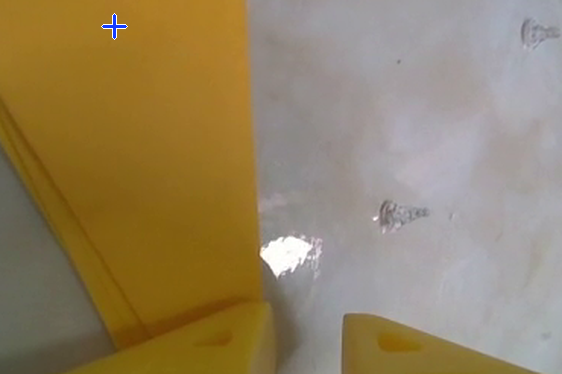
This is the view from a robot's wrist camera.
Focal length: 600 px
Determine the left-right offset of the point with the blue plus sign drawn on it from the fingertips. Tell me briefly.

Maybe 25 millimeters to the left.

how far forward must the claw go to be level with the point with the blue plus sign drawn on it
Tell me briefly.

Looks like 6 millimeters.

